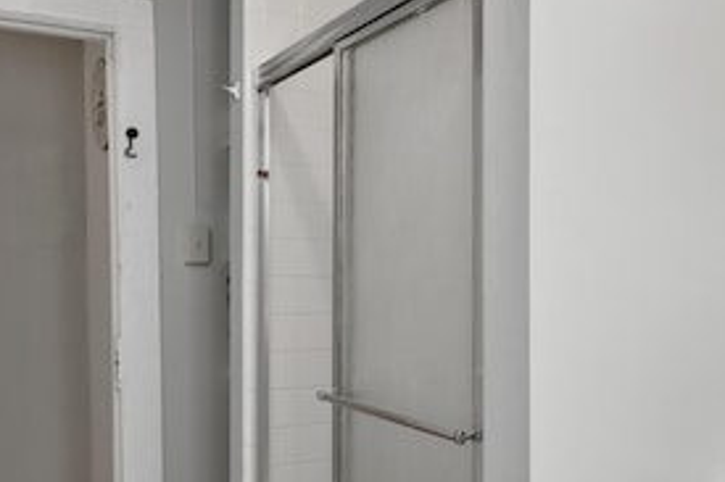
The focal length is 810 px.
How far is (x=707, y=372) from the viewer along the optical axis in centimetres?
132

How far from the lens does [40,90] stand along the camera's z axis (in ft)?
12.0

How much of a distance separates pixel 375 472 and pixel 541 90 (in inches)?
39.4

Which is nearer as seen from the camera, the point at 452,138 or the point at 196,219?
the point at 452,138

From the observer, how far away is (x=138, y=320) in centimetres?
277

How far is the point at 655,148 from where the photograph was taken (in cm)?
127

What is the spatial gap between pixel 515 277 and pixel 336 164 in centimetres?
90

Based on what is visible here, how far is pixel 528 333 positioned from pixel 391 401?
674 millimetres

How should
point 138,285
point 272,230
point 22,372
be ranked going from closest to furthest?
point 272,230 → point 138,285 → point 22,372

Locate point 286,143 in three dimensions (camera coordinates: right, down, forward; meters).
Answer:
(-0.20, -0.27, 2.33)

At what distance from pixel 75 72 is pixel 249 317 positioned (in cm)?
185

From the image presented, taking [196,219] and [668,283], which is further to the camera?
[196,219]

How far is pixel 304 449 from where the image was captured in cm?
231

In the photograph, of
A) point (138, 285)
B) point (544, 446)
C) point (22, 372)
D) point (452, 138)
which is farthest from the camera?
point (22, 372)

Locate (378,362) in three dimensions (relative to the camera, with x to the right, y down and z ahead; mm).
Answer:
(43, 276, 1811)

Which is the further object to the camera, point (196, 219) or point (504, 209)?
point (196, 219)

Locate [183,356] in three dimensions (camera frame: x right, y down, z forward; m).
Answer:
(-0.59, 0.40, 2.85)

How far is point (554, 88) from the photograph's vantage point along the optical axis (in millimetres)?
1178

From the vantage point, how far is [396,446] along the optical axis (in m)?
1.72

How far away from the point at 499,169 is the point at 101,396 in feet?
8.60

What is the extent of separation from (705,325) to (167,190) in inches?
78.9

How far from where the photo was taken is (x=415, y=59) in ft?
5.58

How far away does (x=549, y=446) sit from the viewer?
114cm
